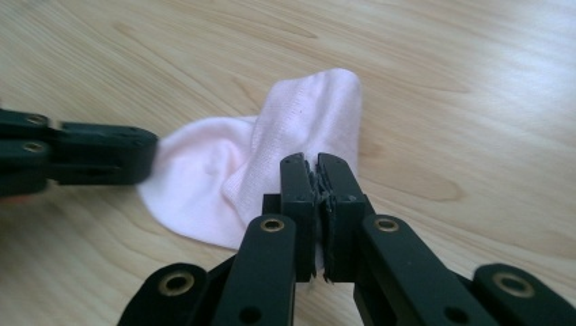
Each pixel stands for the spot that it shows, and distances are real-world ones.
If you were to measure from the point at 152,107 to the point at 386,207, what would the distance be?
146mm

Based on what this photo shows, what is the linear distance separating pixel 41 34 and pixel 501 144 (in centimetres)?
32.6

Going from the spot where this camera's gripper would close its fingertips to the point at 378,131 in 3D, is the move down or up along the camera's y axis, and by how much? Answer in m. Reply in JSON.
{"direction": "up", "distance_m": 0.023}

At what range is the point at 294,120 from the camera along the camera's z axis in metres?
0.120

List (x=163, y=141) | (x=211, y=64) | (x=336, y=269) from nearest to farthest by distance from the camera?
(x=336, y=269), (x=163, y=141), (x=211, y=64)

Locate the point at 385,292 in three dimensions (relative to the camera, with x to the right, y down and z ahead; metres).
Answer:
(0.019, 0.026, 0.058)

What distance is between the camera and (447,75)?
0.552ft

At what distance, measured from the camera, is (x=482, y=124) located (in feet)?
0.492

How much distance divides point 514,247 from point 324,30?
0.533ft

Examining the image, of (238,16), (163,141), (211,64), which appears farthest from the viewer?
(238,16)

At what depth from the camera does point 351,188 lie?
0.262 ft

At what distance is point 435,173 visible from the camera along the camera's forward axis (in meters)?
0.139

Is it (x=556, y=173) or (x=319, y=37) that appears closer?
(x=556, y=173)

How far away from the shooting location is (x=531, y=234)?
122 millimetres

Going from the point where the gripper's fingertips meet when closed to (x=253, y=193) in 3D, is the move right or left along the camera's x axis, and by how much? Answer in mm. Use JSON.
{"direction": "left", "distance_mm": 23}

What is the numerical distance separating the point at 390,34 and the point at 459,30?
0.140 ft

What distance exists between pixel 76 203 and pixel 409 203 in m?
0.166

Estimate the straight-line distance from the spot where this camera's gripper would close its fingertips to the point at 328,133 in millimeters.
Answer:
22

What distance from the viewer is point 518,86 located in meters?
0.159

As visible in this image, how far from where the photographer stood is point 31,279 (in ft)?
0.443

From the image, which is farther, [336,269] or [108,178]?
[108,178]

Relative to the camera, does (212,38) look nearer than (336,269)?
No

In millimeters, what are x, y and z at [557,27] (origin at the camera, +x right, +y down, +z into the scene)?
(163, -81, 178)

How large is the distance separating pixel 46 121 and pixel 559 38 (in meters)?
0.273

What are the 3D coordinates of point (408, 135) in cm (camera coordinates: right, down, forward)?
(6.2, -1.4, 15.1)

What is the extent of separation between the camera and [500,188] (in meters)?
0.133

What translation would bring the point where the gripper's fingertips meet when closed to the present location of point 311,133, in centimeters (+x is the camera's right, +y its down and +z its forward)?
(0.1, -1.8, 0.8)
